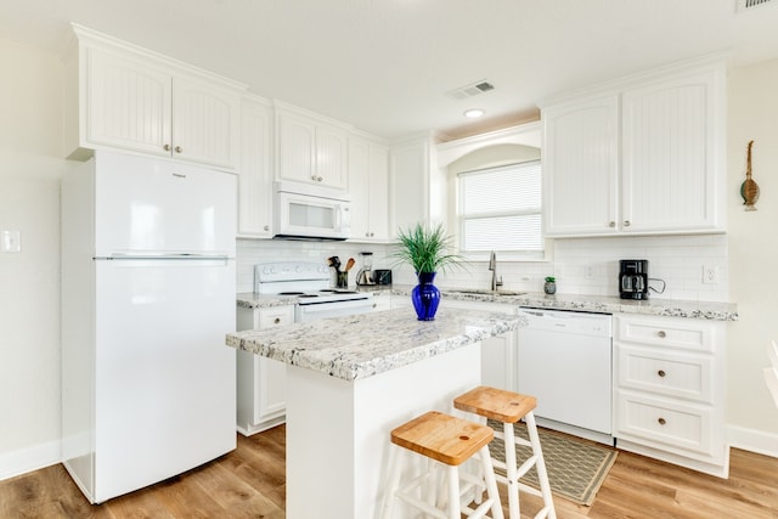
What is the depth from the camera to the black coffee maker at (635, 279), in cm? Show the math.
Opposite edges: (633, 259), (633, 300)
True size across the view: about 28.3 cm
Size in the image = 300 - 259 = 41 px
Focal length: about 400 px
Depth = focal length * true size / size in the image = 400 * 28.3 / 41 = 276.1 cm
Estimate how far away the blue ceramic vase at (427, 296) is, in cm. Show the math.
Opposite edges: (425, 271), (425, 321)
True size across the view: about 22.1 cm
Size in the image = 321 - 271 = 50 px
Depth = focal length * true size / size in the image = 400 * 22.1 / 50 = 176.8 cm
